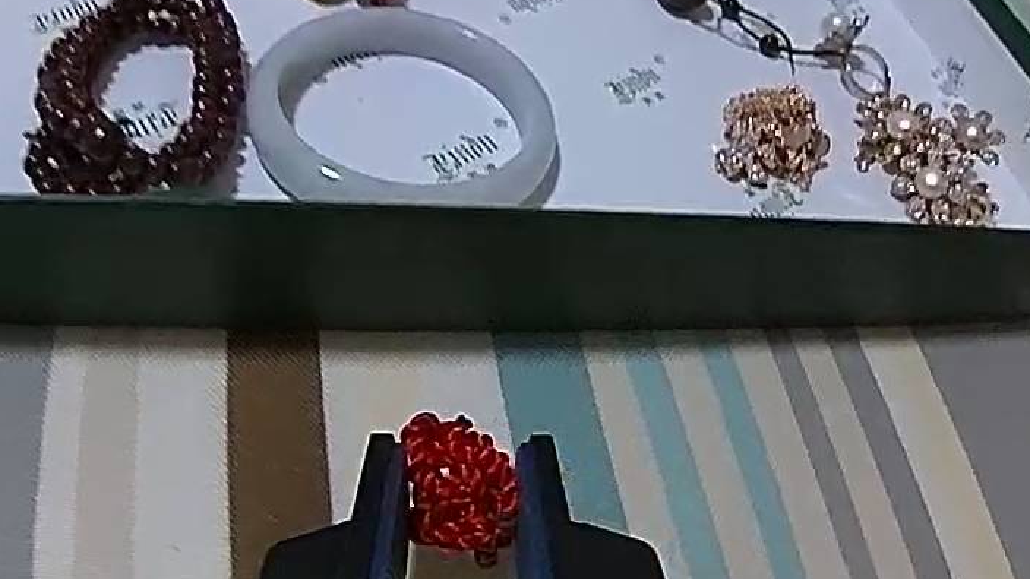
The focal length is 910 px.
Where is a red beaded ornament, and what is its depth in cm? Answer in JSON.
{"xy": [458, 477], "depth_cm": 12.5}
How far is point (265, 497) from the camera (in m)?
0.14
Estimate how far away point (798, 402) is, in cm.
17.6
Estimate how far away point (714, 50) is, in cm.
25.5
